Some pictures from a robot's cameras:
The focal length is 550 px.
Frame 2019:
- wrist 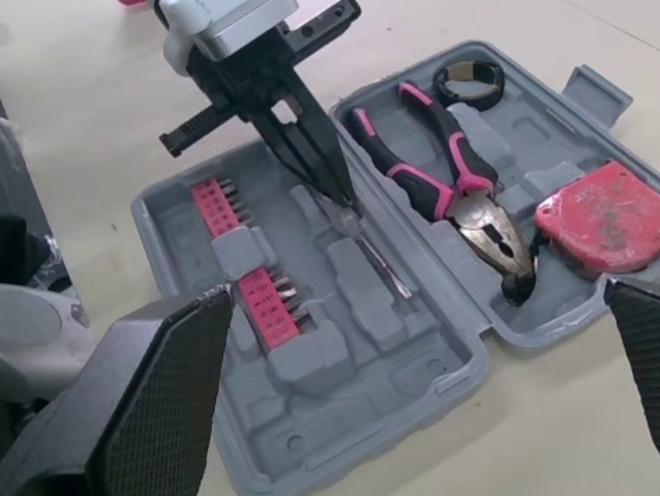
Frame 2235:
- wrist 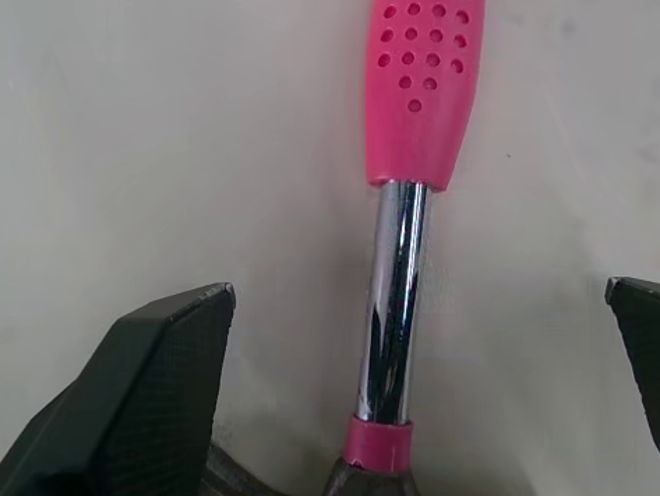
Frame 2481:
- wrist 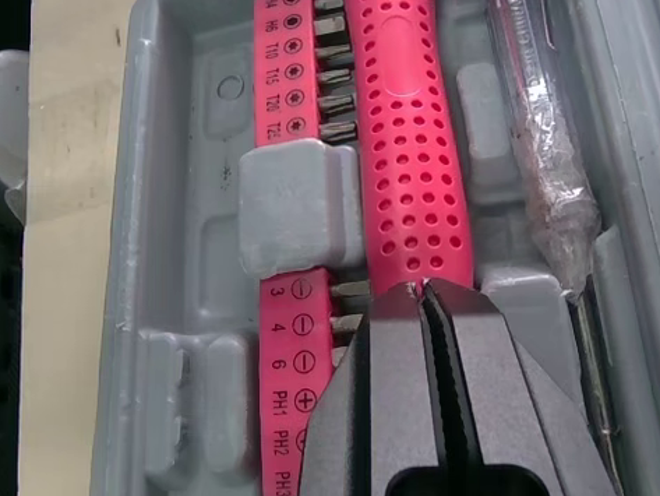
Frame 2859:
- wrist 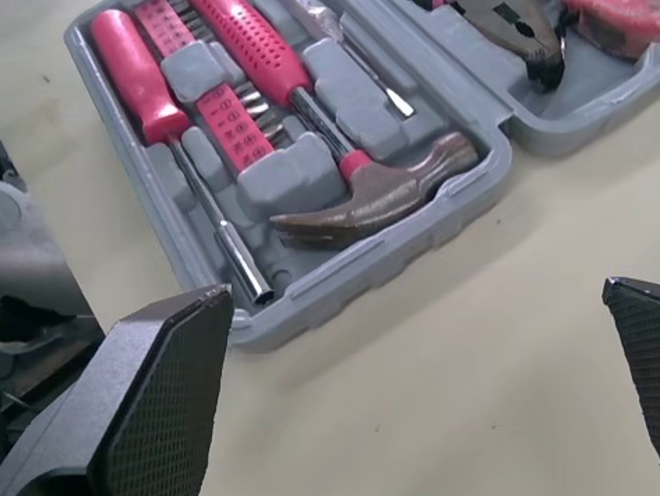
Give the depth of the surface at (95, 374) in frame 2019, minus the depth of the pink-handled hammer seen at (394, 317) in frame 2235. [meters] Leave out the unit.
-0.029
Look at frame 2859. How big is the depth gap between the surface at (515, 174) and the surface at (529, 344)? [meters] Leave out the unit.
0.030
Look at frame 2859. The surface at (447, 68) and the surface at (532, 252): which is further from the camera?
surface at (447, 68)
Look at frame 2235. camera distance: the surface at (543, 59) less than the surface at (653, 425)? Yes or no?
No.
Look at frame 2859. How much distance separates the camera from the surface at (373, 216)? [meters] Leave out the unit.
0.190
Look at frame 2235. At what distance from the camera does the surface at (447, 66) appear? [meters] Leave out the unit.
0.100
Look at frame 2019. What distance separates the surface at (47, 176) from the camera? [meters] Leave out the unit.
0.392
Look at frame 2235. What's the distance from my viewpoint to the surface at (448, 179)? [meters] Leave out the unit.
0.103
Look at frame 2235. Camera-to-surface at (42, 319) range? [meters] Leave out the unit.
0.109
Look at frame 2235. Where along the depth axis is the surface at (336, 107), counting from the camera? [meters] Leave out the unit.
0.111
